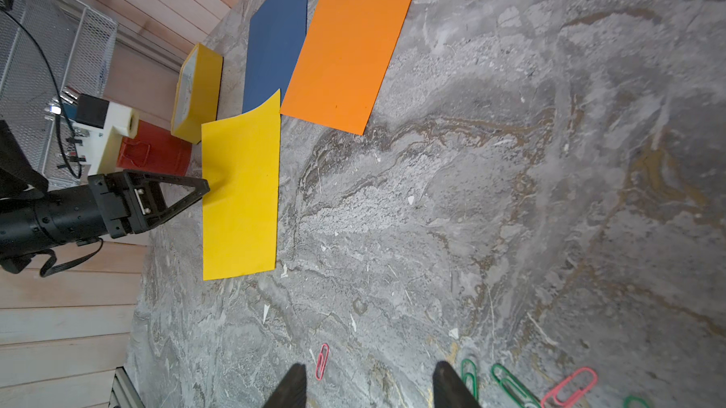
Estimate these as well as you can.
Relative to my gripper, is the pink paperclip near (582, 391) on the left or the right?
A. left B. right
B
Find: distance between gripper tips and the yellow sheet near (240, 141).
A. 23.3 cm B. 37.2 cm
B
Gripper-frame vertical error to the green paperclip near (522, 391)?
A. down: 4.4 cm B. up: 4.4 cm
A
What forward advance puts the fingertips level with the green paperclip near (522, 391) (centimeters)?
2.5 cm
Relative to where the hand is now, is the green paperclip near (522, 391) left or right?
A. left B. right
B
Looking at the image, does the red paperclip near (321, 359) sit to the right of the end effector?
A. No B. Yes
A
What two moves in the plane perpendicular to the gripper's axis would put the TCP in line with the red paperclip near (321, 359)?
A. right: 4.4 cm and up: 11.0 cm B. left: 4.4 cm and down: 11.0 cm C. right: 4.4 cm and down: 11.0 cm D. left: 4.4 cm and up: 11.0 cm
B
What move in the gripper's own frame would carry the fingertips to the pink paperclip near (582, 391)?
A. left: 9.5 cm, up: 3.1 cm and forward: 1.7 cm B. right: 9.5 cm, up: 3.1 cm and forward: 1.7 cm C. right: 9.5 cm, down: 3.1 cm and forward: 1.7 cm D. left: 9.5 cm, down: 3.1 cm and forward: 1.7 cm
C
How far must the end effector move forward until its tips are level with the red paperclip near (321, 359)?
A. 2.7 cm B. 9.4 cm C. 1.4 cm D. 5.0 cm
B
